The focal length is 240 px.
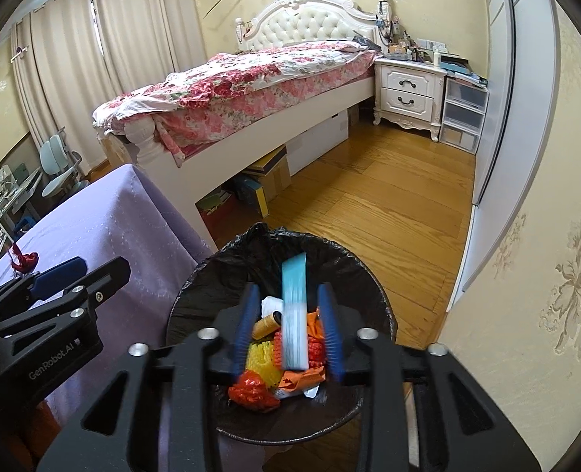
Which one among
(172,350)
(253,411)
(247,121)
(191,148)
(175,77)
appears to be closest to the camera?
(172,350)

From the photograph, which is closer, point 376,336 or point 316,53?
point 376,336

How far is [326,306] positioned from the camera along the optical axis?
106 millimetres

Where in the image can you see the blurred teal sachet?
(295, 313)

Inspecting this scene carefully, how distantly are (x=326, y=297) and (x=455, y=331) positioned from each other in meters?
0.510

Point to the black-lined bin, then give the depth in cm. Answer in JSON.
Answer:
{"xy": [379, 302], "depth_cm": 24.4}

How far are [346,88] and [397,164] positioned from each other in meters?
0.568

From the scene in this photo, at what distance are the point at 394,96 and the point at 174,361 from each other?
73.79 inches

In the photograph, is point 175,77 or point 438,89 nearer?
point 438,89

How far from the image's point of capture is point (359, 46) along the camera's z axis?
1.160m

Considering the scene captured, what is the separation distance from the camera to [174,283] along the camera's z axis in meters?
0.338

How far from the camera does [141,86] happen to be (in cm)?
201.1

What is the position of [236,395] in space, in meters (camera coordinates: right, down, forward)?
(-0.065, 0.194, 0.232)

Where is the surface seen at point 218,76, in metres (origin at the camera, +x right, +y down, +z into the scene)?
(-0.254, -0.564, 0.664)

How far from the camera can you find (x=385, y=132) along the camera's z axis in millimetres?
1544

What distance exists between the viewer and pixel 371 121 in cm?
170.6

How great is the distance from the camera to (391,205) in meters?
1.029

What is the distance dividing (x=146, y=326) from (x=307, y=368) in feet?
0.634

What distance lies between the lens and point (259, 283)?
0.347 metres
